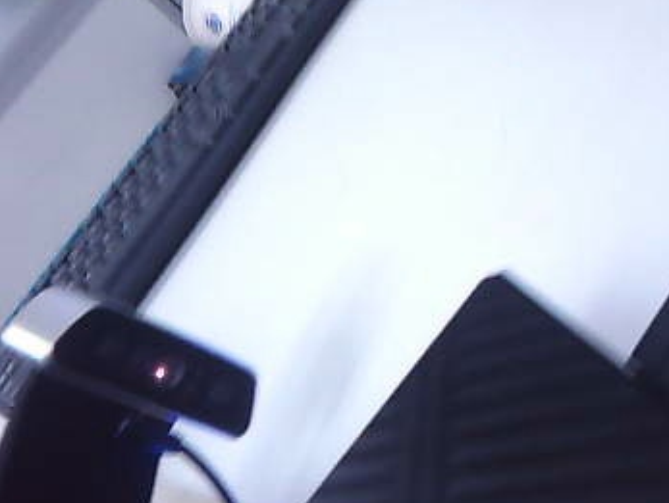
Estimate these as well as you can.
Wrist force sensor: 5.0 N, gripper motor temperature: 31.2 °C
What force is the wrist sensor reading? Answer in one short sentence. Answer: The wrist force sensor reads 5.0 N.
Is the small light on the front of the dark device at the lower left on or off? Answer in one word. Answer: On
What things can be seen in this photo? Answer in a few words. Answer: Keyboard, webcam-like device, cable, white surface, dark ridged object, white round object
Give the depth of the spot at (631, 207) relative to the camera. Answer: 285 millimetres
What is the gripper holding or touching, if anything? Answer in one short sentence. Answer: The gripper doesn't appear to be holding anything.
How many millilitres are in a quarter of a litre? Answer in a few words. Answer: 250 millilitres
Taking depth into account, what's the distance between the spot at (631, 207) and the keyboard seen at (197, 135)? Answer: 363 millimetres
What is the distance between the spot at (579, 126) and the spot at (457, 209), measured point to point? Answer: 60 millimetres
